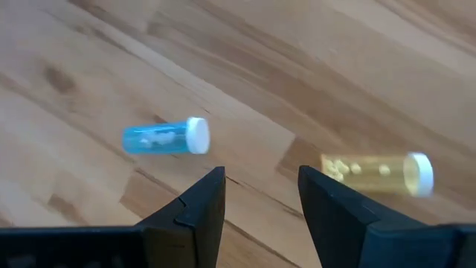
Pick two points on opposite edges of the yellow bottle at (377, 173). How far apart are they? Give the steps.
Real size: about 2.7 cm
Edges: (377, 155), (377, 193)
Apparent size = 193 - 155 = 38 px
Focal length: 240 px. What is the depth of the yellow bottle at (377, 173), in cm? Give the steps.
Depth = focal length * real size / apparent size = 240 * 2.7 / 38 = 17.1 cm
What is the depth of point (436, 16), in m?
0.154
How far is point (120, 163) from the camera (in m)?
0.207
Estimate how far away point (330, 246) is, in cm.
7.7
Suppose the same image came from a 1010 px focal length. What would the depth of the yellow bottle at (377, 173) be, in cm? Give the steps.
Depth = focal length * real size / apparent size = 1010 * 2.7 / 38 = 71.8 cm
